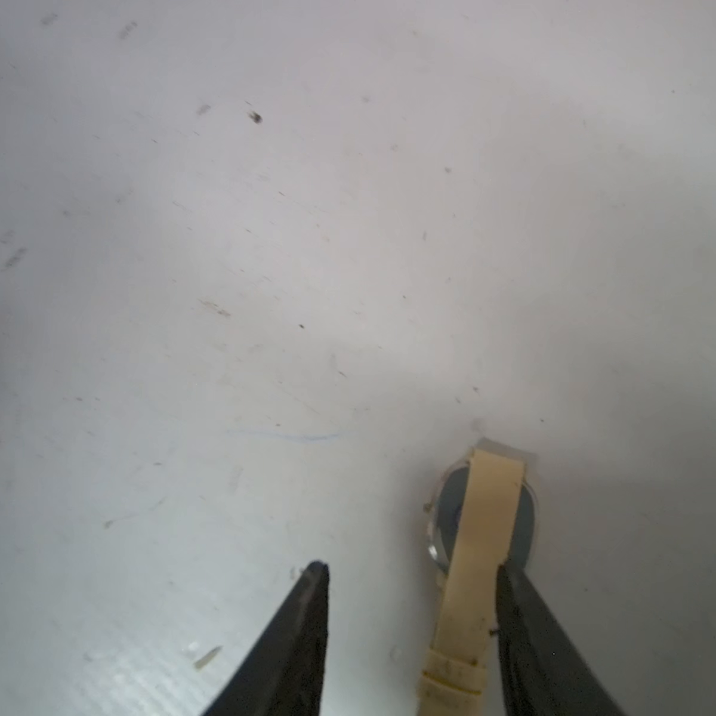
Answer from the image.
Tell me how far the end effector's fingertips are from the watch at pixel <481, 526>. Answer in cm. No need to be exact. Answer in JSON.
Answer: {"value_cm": 3}
